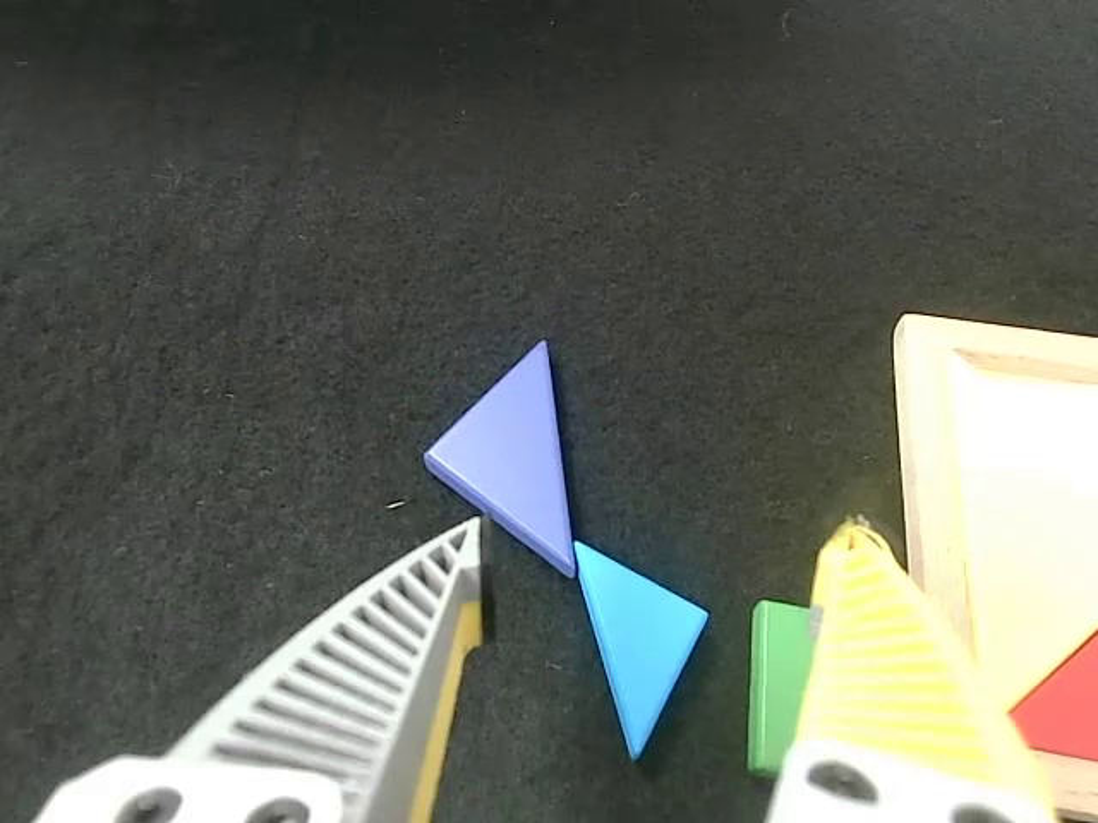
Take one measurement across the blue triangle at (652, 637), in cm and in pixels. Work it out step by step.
True size ~ 2.5 cm
Edge pixels: (598, 653), (706, 622)
Apparent size = sqrt((706 - 598)**2 + (653 - 622)**2) = 112 px
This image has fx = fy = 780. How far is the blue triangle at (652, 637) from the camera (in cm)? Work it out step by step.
Distance = focal length * true size / apparent size = 780 * 2.5 / 112 = 17.4 cm
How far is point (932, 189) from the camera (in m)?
0.245
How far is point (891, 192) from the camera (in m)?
0.245
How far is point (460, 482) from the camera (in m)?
0.193
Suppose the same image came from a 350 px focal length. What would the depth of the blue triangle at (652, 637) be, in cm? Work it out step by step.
Distance = focal length * true size / apparent size = 350 * 2.5 / 112 = 7.8 cm
